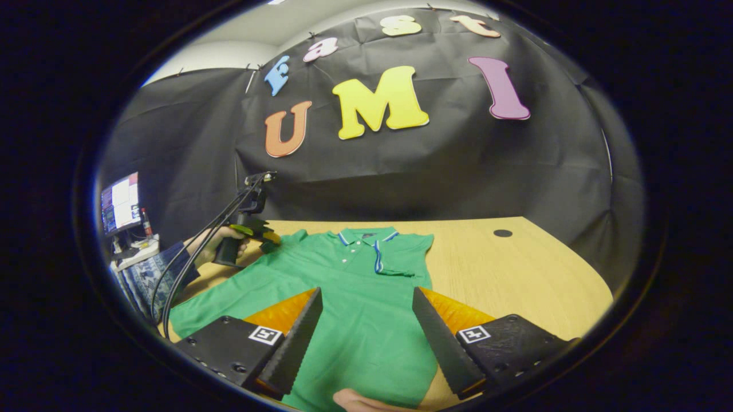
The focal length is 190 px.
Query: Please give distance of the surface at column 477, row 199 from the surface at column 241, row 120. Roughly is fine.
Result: 1.34 m
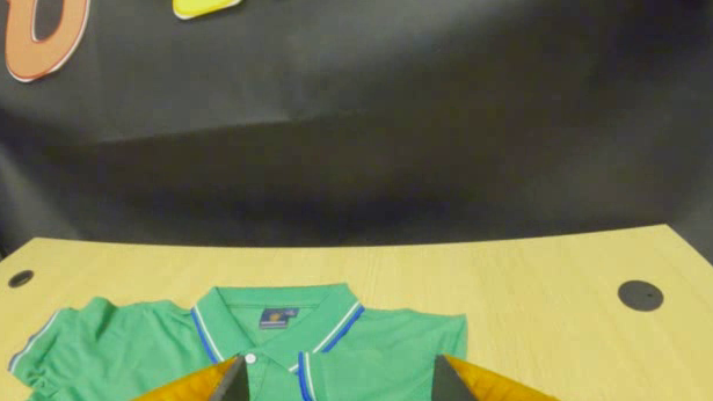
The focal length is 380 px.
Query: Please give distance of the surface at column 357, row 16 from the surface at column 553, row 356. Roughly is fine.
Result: 0.41 m
